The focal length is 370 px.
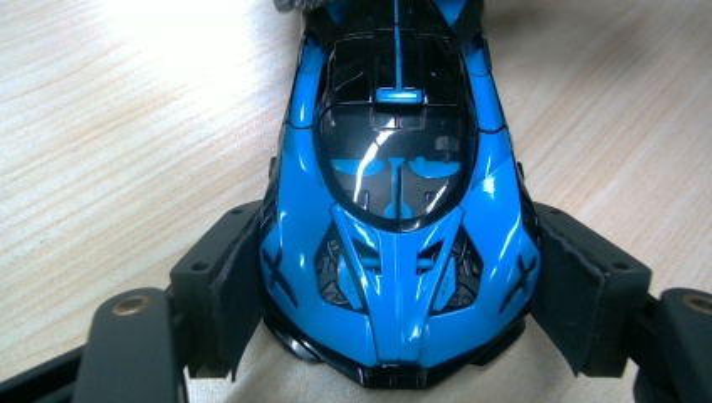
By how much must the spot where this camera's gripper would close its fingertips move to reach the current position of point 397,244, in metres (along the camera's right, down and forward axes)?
(-0.001, 0.001, -0.039)

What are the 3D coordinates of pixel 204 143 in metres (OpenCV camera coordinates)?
(-0.054, -0.021, 0.130)

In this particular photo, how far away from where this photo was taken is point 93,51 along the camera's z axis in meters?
0.155

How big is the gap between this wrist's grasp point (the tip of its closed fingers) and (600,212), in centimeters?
6.9

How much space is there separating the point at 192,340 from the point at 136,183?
8.1 centimetres

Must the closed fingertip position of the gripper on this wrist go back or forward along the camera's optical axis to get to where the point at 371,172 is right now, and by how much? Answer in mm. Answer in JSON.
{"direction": "back", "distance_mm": 32}

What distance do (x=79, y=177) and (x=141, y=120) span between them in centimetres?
2.9

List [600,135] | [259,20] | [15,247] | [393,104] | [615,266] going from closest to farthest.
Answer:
[615,266] < [393,104] < [15,247] < [600,135] < [259,20]

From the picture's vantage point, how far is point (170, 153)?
12.8 cm

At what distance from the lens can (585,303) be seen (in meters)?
0.064

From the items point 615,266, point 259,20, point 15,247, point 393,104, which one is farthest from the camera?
point 259,20

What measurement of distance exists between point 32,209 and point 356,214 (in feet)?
0.364

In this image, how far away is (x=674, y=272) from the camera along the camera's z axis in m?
0.106

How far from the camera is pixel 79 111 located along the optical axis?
0.450 ft

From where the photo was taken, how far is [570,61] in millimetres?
152

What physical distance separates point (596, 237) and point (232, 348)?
72 mm

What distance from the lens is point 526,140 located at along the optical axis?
0.428ft

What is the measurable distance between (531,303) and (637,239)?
6.2 centimetres

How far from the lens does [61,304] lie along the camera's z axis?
10.1 cm

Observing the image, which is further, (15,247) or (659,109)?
(659,109)

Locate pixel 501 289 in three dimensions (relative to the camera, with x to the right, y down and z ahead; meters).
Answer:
(0.029, 0.017, 0.072)

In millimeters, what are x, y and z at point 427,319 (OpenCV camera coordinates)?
(14, 23, 70)

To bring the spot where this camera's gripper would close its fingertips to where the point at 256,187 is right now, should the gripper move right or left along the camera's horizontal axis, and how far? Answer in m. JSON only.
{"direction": "left", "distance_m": 0.043}

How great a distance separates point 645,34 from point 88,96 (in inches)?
9.33

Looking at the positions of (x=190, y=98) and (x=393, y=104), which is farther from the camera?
(x=190, y=98)

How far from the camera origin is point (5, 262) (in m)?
0.107

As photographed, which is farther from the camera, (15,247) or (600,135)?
(600,135)
